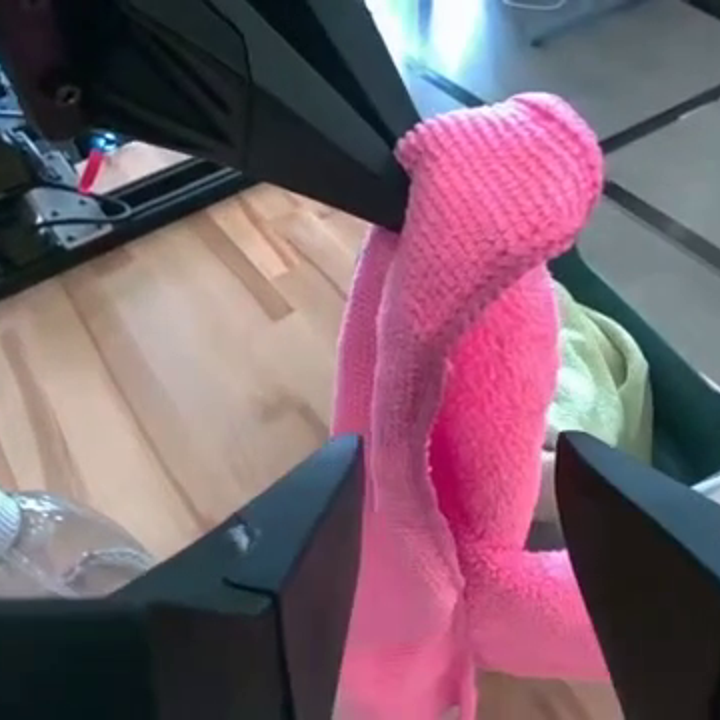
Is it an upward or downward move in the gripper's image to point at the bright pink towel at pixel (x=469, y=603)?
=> Down.
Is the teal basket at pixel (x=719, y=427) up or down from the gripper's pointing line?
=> Down.
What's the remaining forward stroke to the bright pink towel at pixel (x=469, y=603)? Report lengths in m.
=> 0.012 m.
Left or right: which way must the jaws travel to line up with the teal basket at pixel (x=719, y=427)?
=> Right.
